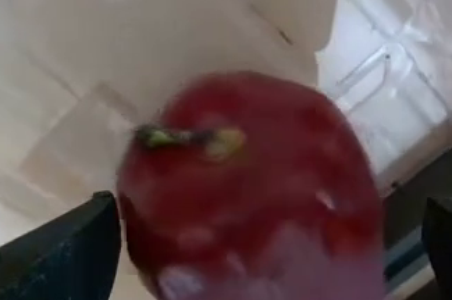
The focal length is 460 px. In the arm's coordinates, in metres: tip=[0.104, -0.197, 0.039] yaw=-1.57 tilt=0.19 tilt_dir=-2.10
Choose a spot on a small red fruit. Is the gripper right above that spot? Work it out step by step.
Small red fruit: pixel (248, 213)
Going straight down, the gripper lands at: (281, 214)
Error right in the picture ≈ -0.010 m
Error up in the picture ≈ 0.007 m
Picture right, in the arm's axes = (cos(yaw), sin(yaw)) = (cos(-1.57), sin(-1.57)) = (0.001, -1.000)
Picture up, in the arm's axes = (-sin(yaw), cos(yaw)) = (1.000, 0.001)
Move = error right × picture right + error up × picture up = -0.010 × (0.001, -1.000) + 0.007 × (1.000, 0.001) = (0.007, 0.010) m
New position = tip + move = (0.104, -0.197) + (0.007, 0.010) = (0.111, -0.187) m
Distance to move = √(0.007² + 0.010²) = 0.012 m
Lined up (within 0.02 m)? 0.012 < 0.02, so yes
